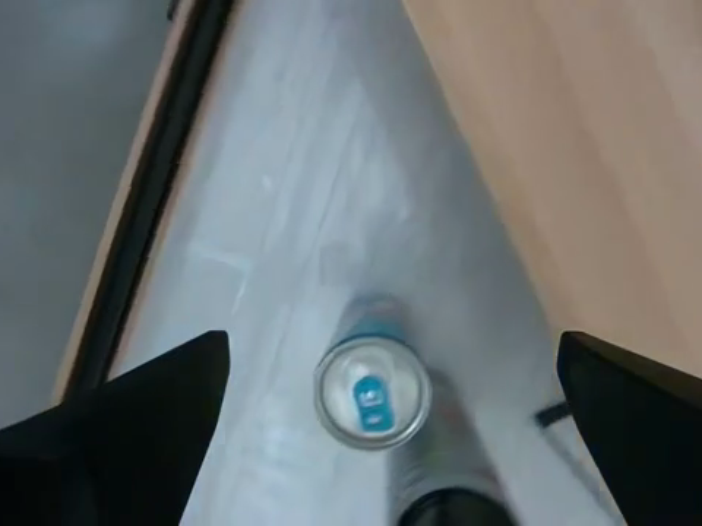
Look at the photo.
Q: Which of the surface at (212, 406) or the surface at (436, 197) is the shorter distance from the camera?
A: The surface at (212, 406)
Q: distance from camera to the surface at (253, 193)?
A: 13.2 in
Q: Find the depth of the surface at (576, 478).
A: 13.4 in
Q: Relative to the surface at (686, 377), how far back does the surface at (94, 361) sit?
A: 10.2 in
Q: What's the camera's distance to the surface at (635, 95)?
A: 7.0 in
